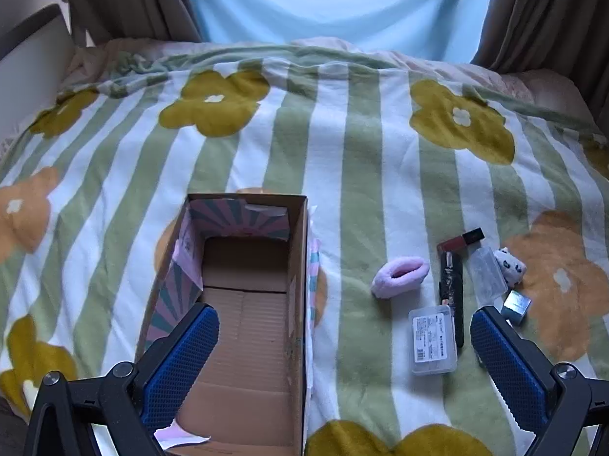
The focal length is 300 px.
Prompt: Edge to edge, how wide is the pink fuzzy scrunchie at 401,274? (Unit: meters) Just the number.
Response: 0.047

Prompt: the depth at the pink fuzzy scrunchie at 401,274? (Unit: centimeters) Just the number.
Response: 39.5

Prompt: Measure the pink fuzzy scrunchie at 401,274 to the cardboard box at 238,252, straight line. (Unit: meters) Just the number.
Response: 0.236

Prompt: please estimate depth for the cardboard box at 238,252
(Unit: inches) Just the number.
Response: 16.7

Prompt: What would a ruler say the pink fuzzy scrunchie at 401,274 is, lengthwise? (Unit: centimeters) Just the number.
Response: 8.5

